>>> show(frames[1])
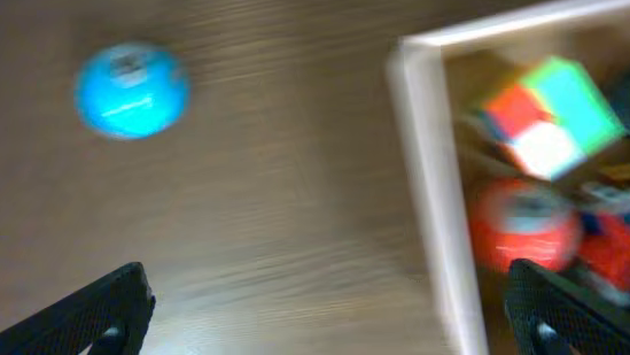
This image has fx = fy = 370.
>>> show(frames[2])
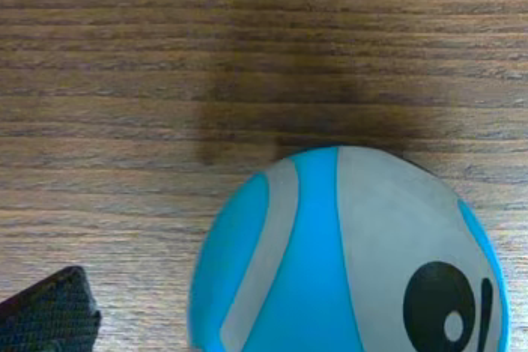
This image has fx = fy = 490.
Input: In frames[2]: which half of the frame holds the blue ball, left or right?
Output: right
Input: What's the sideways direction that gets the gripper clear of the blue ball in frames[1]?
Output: right
